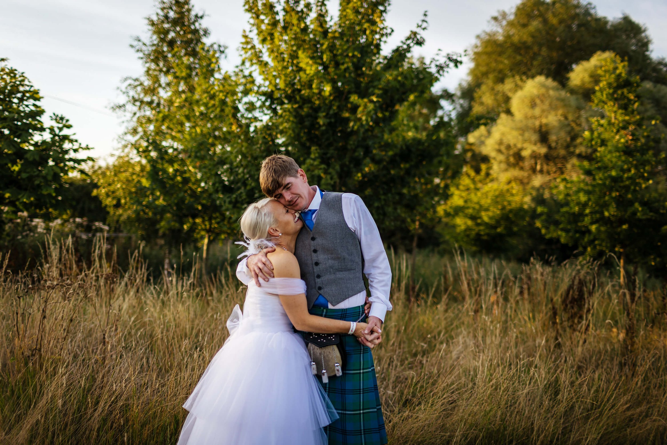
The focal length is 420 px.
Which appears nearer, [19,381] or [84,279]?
[19,381]

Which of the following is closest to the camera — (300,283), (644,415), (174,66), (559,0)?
(300,283)

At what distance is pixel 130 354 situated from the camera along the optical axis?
300 cm

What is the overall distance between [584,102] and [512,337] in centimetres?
1540

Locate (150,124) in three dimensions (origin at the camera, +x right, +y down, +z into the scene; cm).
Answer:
(-373, -199, 847)

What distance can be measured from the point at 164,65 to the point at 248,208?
29.4 ft

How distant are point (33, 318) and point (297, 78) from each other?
3.67m

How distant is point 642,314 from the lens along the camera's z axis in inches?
155

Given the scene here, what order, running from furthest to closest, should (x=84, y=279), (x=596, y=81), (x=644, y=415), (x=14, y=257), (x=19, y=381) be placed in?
1. (x=596, y=81)
2. (x=14, y=257)
3. (x=84, y=279)
4. (x=644, y=415)
5. (x=19, y=381)

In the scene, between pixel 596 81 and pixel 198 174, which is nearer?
pixel 198 174

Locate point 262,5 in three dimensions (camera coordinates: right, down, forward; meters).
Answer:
(-0.88, -2.69, 5.16)

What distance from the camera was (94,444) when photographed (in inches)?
91.7

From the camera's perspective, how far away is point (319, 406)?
1.81 m

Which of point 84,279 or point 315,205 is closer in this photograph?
point 315,205

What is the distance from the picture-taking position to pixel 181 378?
2818 mm

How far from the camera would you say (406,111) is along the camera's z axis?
246 inches

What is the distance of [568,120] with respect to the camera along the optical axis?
15688 mm

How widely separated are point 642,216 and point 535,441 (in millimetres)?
5267

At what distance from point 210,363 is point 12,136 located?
4543mm

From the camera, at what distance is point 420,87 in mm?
5254

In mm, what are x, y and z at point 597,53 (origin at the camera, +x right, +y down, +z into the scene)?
(10192, -6526, 16078)

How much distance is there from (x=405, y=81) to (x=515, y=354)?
3.19 meters

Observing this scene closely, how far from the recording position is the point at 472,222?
11789 mm
